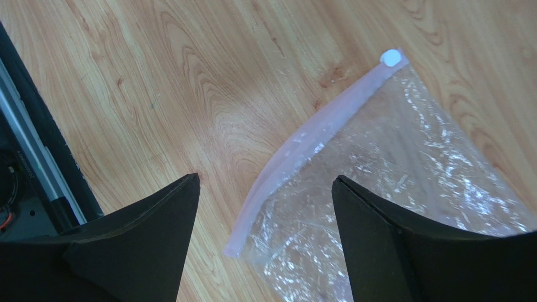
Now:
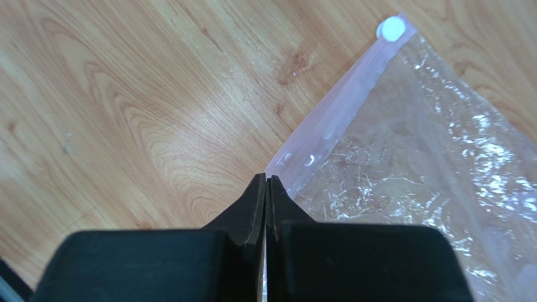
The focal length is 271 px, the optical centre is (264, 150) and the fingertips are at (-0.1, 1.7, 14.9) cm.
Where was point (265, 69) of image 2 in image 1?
[312, 74]
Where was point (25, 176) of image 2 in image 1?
[118, 119]
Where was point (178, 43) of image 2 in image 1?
[254, 44]
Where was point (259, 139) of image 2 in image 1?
[297, 123]
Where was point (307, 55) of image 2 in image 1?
[344, 70]
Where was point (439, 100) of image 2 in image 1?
[418, 113]
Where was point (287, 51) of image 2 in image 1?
[330, 64]
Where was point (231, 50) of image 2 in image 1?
[290, 56]
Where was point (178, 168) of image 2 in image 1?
[233, 134]
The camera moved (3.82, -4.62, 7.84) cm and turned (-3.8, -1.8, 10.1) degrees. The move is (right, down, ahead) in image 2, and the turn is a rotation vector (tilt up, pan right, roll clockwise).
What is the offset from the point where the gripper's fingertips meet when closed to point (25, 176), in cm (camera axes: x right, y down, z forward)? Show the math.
In image 1: (118, 119)
Lens distortion: small
Corrected for the turn = (118, 119) rotated by (3.8, 1.8, -10.1) degrees = (123, 127)
Shift in x = 123 - 25 = 98 px
Pixels from centre = 123 - 264 = -141 px
Depth = (focal length * move right - pixels from centre * move ahead) / shift = (271 * 3.82 - (-141) * 7.84) / 98 = (1035.22 - (-1105.44)) / 98 = 2140.66 / 98 = 21.8 cm
Right of the camera: about -19.5 cm
Down from the camera: about 2.2 cm
Offset = (right, down, depth) - fingertips = (-19.5, 2.2, 21.8) - (-0.1, 1.7, 14.9) = (-19.4, 0.5, 6.9) cm
Between the fingers? no
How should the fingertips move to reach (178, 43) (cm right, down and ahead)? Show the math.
In image 1: (254, 44)
Lens distortion: small
Corrected for the turn = (254, 44) rotated by (3.8, 1.8, -10.1) degrees = (242, 26)
Shift in x = 242 - 178 = 64 px
Pixels from centre = 242 - 264 = -22 px
Depth = (focal length * move right - pixels from centre * move ahead) / shift = (271 * 3.82 - (-22) * 7.84) / 64 = (1035.22 - (-172.48)) / 64 = 1207.7 / 64 = 18.9 cm
Right of the camera = (x - centre x) * depth / focal length = (178 - 264) * 18.9 / 271 = -6.0 cm
Down from the camera = (y - centre y) * depth / focal length = (43 - 150) * 18.9 / 271 = -7.5 cm
Offset = (right, down, depth) - fingertips = (-6.0, -7.5, 18.9) - (-0.1, 1.7, 14.9) = (-5.9, -9.2, 4.0) cm
Between the fingers? no
